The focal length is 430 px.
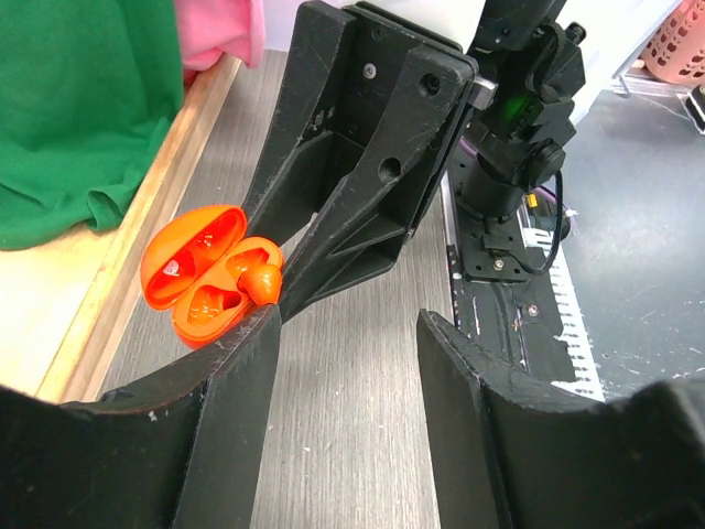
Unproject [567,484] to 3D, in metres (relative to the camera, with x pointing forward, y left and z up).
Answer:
(0.052, -0.026, -0.026)

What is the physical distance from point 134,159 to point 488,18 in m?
0.353

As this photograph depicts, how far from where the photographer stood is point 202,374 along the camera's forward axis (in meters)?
0.086

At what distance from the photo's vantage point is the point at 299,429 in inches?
13.27

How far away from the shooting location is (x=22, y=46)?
32.3 centimetres

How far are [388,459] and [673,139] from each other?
1.942ft

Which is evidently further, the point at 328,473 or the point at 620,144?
the point at 620,144

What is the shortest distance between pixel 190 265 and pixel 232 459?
8.5 centimetres

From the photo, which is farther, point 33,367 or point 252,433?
point 33,367

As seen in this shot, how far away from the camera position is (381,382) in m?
0.365

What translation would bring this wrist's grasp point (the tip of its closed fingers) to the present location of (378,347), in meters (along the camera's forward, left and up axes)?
(0.232, -0.025, -0.055)

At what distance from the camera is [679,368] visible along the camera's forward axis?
1.331 ft

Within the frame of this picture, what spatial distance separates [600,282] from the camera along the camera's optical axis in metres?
0.450

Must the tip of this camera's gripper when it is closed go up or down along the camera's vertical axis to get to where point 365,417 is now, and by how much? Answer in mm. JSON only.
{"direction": "down", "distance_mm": 105}

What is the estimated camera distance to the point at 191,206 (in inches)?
17.09

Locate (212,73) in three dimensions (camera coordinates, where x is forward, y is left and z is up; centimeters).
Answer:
(47.0, 15.4, 21.1)

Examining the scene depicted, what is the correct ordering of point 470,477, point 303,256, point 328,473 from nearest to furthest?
point 470,477, point 303,256, point 328,473

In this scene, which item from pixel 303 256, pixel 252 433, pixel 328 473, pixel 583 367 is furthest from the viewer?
pixel 583 367

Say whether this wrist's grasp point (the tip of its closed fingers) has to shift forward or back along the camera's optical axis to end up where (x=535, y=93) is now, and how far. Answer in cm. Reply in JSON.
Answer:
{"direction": "forward", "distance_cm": 11.3}

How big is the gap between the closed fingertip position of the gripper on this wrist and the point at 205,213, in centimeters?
6.2

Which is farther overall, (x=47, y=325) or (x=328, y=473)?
(x=47, y=325)

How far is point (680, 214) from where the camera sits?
0.517m

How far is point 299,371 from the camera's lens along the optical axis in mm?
361

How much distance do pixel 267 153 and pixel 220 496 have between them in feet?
0.425

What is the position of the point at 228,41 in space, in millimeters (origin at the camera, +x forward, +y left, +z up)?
(421, 122, 221)

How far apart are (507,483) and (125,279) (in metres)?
0.349

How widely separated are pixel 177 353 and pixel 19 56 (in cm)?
26.0
